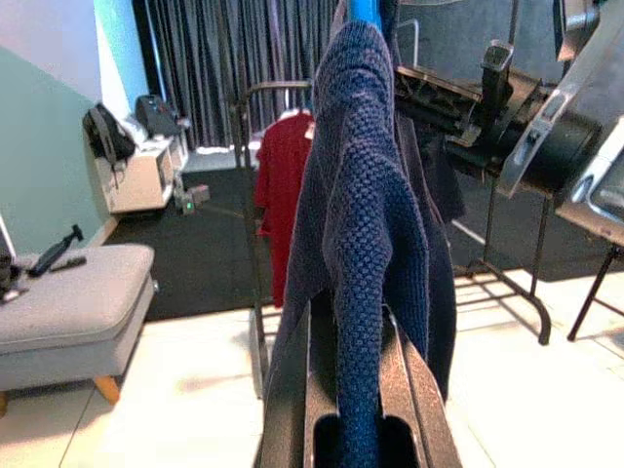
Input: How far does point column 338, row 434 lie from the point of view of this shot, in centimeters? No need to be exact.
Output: ~6 cm
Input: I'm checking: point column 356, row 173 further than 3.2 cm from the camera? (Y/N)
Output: Y
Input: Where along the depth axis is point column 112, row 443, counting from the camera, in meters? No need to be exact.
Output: ~1.04 m
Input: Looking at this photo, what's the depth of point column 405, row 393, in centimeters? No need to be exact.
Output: ~7 cm
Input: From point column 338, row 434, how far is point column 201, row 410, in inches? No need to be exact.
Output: ~47 in
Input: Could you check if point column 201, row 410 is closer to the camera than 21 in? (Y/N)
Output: N
